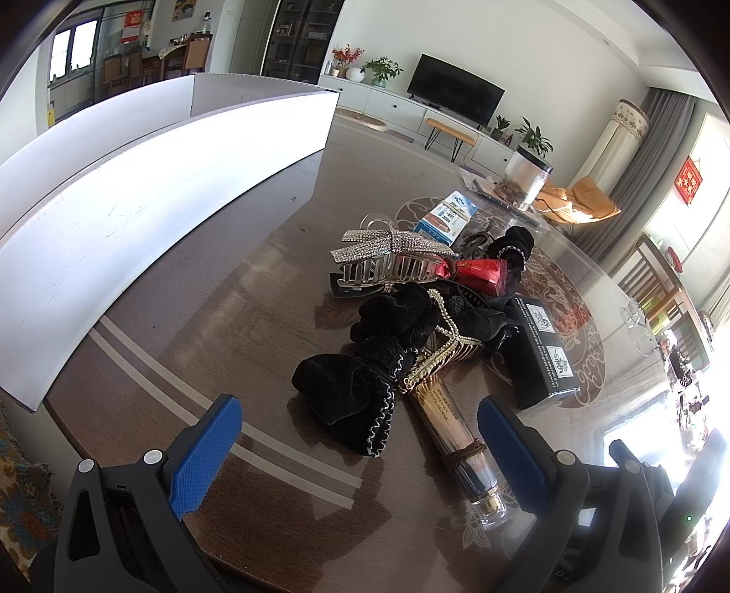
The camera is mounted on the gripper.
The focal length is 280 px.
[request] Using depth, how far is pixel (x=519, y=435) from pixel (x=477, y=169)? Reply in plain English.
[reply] The distance separating pixel (x=519, y=435) and pixel (x=477, y=169) is roughly 2964 mm.
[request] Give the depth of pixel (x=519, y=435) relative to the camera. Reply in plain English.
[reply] Pixel (x=519, y=435) appears at a camera distance of 75 mm.
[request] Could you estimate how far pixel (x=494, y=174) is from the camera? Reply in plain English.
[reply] From where the picture was taken, pixel (x=494, y=174) is about 2313 mm away.
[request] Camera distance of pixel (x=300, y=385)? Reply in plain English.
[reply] In camera coordinates, pixel (x=300, y=385) has a depth of 137 mm.
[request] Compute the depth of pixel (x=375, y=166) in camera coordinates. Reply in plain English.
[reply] In camera coordinates, pixel (x=375, y=166) has a depth of 396 mm.
